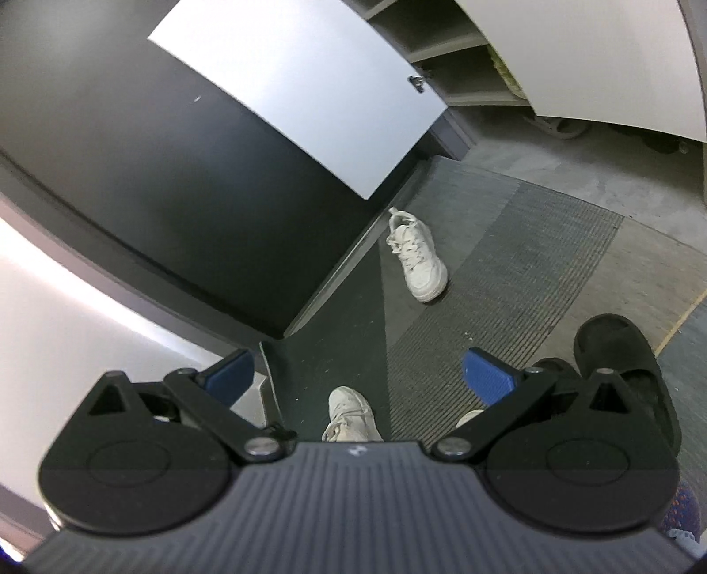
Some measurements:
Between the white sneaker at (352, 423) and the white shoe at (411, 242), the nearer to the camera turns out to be the white sneaker.
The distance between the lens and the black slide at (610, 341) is 15.1 inches.
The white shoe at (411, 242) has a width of 3.8 inches.
